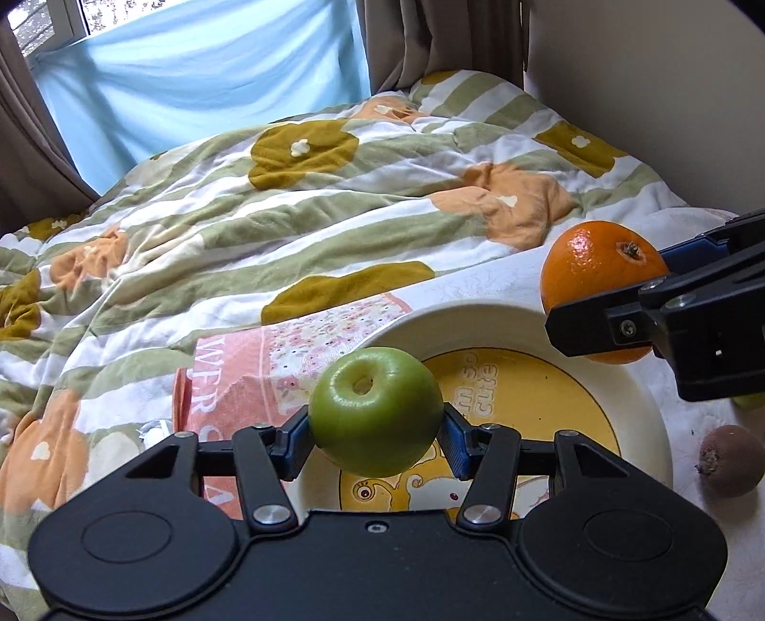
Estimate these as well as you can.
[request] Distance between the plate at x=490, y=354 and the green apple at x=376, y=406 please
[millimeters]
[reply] 123
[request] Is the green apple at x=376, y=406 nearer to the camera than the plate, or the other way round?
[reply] green apple
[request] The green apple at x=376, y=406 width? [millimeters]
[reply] 46
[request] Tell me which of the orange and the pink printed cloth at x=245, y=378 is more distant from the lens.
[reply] pink printed cloth
